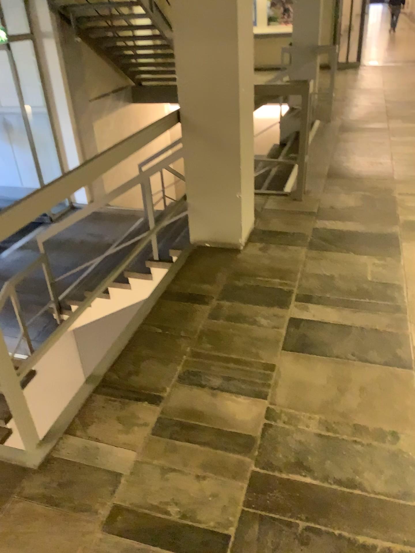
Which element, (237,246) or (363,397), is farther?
(237,246)

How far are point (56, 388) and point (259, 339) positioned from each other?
0.97 m

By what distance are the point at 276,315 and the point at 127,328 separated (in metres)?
0.78

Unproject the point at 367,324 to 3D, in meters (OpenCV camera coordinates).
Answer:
(0.82, 0.27, 2.33)

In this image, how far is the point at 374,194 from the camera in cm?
385

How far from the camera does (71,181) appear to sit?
1.84m

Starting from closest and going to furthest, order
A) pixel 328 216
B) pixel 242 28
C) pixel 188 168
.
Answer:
pixel 242 28 < pixel 188 168 < pixel 328 216

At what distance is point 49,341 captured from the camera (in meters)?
1.87

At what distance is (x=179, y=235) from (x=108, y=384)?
274 cm

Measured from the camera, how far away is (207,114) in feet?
8.89

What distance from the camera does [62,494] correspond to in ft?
5.23

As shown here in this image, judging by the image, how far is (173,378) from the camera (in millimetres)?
2062

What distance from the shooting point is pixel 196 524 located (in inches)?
57.7

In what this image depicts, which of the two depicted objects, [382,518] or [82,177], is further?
[82,177]

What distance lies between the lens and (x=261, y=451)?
169cm

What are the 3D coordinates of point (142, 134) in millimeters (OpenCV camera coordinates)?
(-326, -696, 2338)

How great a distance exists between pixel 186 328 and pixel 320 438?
2.96ft

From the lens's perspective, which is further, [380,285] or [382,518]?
[380,285]

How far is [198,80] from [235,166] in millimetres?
543

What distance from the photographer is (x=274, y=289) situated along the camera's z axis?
266cm

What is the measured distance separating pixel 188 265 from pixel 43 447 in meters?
1.48

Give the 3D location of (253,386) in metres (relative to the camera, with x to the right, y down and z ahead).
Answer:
(0.20, 0.50, 1.99)

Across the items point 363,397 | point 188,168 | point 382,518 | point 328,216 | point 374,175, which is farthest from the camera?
point 374,175
